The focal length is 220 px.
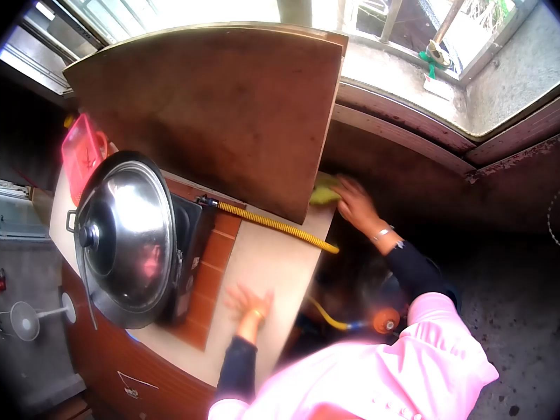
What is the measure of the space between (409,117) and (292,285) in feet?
1.55

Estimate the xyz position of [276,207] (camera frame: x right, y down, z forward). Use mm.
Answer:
(-9, -7, 548)

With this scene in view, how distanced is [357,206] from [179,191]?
0.51m

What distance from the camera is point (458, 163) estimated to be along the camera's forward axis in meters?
0.26

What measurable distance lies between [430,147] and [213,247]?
56.7 centimetres

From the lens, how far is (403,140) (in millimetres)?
287

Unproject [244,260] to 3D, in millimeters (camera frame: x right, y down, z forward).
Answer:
(-98, 137, 577)

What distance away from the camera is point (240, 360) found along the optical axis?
1.131 feet

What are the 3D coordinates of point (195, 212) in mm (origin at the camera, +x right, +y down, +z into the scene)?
(-200, 4, 482)

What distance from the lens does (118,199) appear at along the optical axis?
0.40m

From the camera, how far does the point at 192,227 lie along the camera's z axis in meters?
0.48

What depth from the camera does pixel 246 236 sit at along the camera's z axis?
0.59m

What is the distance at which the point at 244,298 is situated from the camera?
0.55m

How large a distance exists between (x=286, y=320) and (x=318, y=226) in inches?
10.68

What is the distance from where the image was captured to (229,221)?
579 millimetres

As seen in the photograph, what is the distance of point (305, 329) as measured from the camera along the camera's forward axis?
106.3 cm

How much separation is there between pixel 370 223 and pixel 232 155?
31.6cm
